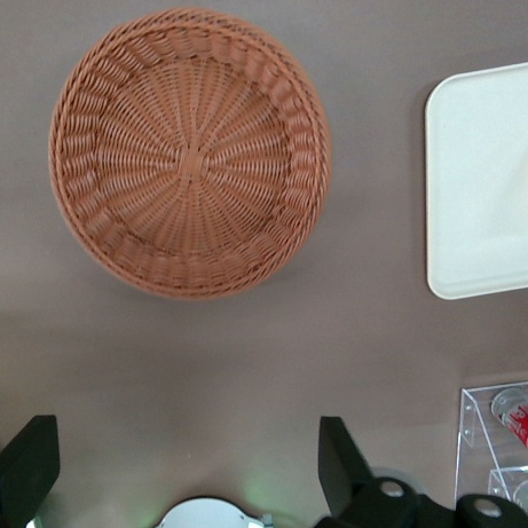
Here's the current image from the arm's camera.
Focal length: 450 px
For alignment with the basket at pixel [189, 152], is a left correction of the hand required?

yes

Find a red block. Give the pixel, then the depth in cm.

There isn't a red block in this view.

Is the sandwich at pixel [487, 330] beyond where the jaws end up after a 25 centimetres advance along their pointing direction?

This photo doesn't show any sandwich.

